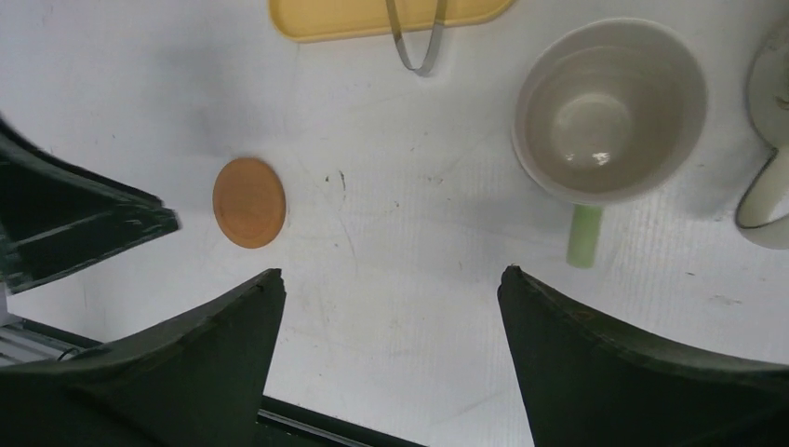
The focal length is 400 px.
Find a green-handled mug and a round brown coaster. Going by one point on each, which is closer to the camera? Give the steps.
Green-handled mug: at (612, 100), depth ≈ 26.8 cm
Round brown coaster: at (247, 186), depth ≈ 39.9 cm
Comparison: 26.8 < 39.9
Closer: green-handled mug
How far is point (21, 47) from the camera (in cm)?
52.5
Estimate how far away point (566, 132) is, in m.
0.281
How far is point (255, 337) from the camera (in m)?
0.116
